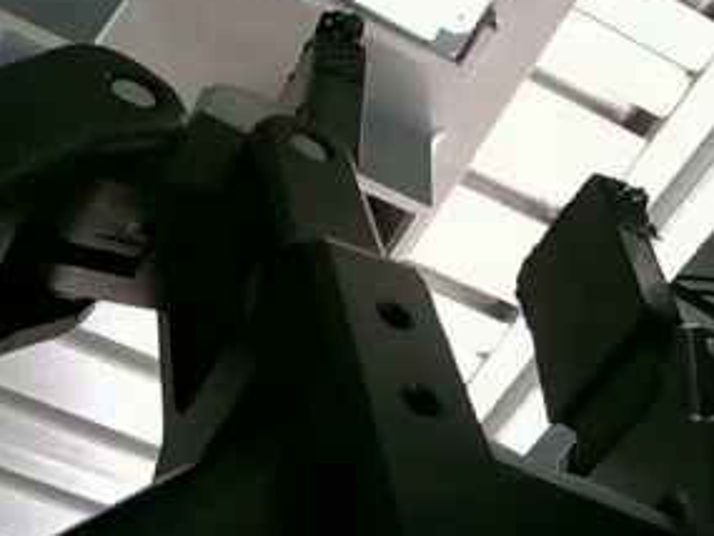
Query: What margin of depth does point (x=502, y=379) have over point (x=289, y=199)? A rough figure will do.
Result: 25 cm.
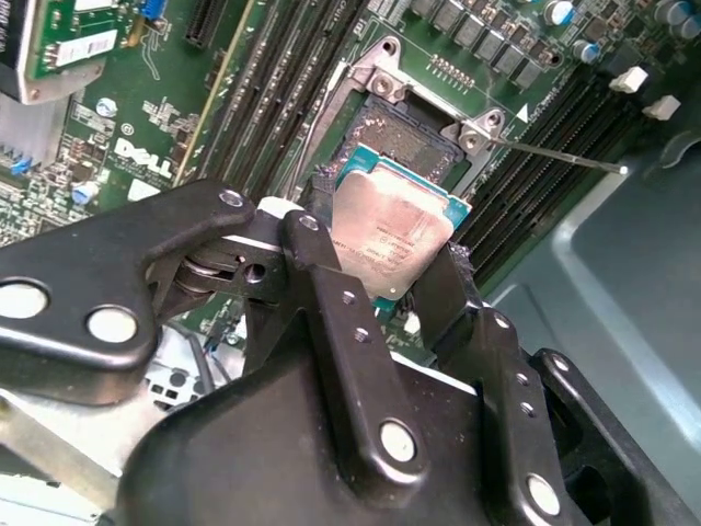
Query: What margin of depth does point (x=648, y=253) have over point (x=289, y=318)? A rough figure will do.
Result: 8 cm.
